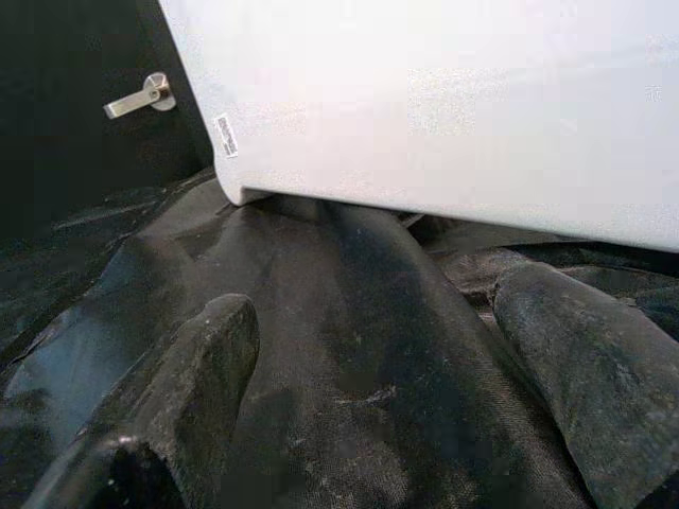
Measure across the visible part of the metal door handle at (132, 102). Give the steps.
Actual size: about 11.5 cm
Opposite edges: (105, 112), (170, 88)
Apparent size = sqrt((170 - 105)^2 + (112 - 88)^2) = 69 px
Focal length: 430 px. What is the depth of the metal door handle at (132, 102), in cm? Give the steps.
Distance = focal length * actual size / apparent size = 430 * 11.5 / 69 = 71.7 cm
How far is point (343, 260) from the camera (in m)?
0.213
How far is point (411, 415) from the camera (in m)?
0.121
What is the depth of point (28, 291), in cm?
35.3
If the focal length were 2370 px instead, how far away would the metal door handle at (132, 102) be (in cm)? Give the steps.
Distance = focal length * actual size / apparent size = 2370 * 11.5 / 69 = 395.0 cm
